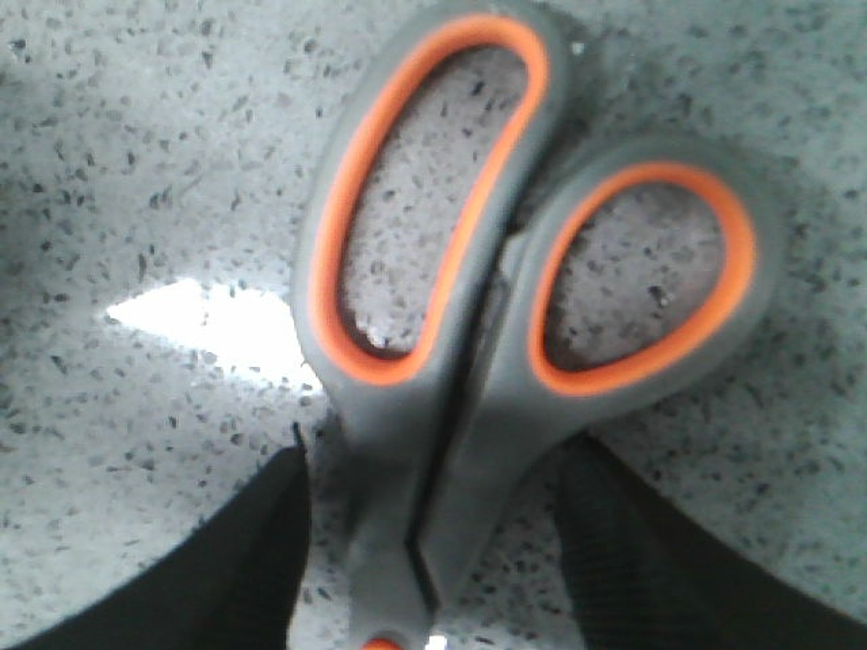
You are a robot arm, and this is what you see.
camera to the scissors at <428, 504> distance pls
Roughly is fine. -> about 0.12 m
